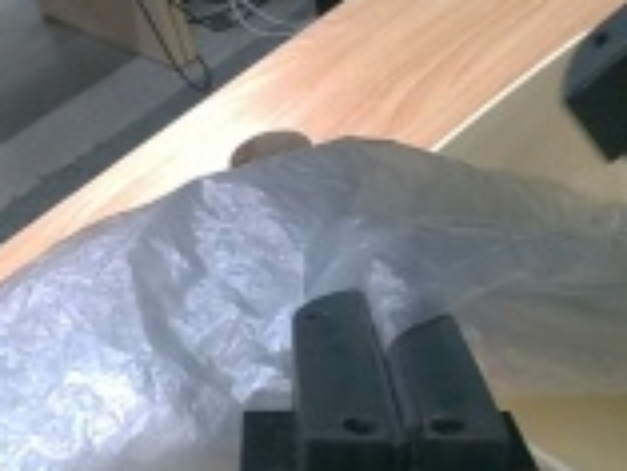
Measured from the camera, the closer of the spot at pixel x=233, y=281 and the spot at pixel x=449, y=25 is the spot at pixel x=233, y=281.
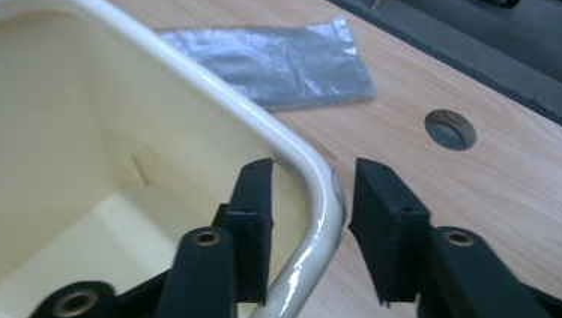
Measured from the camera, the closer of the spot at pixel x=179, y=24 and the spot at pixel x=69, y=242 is the spot at pixel x=69, y=242.
